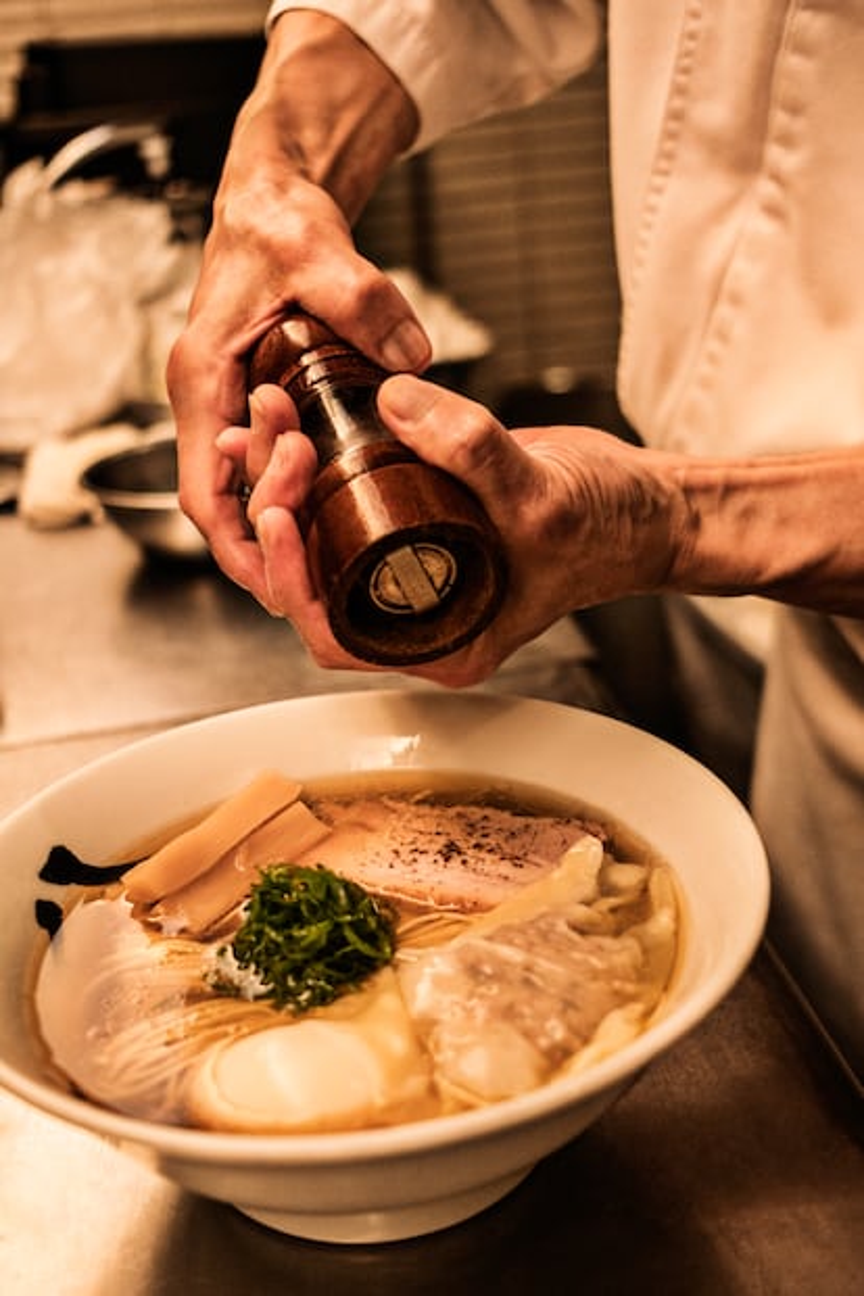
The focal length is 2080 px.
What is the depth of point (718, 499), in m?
0.64
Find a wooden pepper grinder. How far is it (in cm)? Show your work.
Pixel: (378, 512)
Edges: (291, 316), (445, 654)
Apparent span = √((445 − 291)² + (654 − 316)²) = 371 px
Physical span ≈ 10.6 cm
Distance = focal length × physical span ÷ apparent span = 2080 × 10.6 ÷ 371 = 59.4 cm
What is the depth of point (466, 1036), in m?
0.56
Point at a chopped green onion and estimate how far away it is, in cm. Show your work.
Pixel: (307, 938)
Edges: (218, 965), (393, 915)
Apparent span = √((393 − 218)² + (965 − 915)²) = 182 px
Physical span ≈ 5.1 cm
Distance = focal length × physical span ÷ apparent span = 2080 × 5.1 ÷ 182 = 58.3 cm
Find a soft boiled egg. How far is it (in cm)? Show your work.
Pixel: (318, 1069)
Edges: (186, 1100), (420, 1048)
Apparent span = √((420 − 186)² + (1100 − 1048)²) = 240 px
Physical span ≈ 6.2 cm
Distance = focal length × physical span ÷ apparent span = 2080 × 6.2 ÷ 240 = 53.7 cm
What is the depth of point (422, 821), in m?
0.68
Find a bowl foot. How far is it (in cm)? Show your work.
Pixel: (387, 1219)
Edges: (243, 1213), (529, 1171)
Apparent span = √((529 − 243)² + (1213 − 1171)²) = 289 px
Physical span ≈ 7.6 cm
Distance = focal length × physical span ÷ apparent span = 2080 × 7.6 ÷ 289 = 54.7 cm
